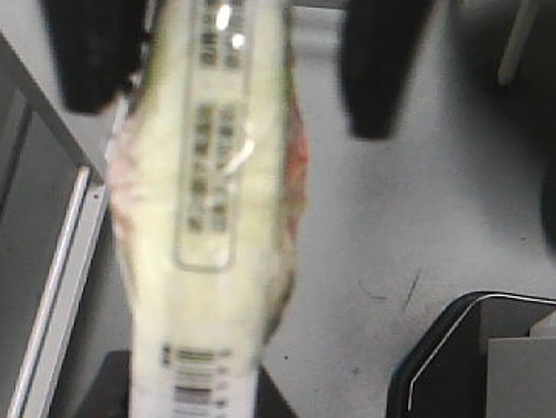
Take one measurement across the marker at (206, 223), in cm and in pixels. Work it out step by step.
Real span ≈ 1.9 cm
Edges: (113, 223), (296, 223)
Span in pixels = 296 - 113 = 183 px
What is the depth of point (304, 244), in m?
1.087
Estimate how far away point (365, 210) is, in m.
1.089
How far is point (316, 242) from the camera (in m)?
1.085
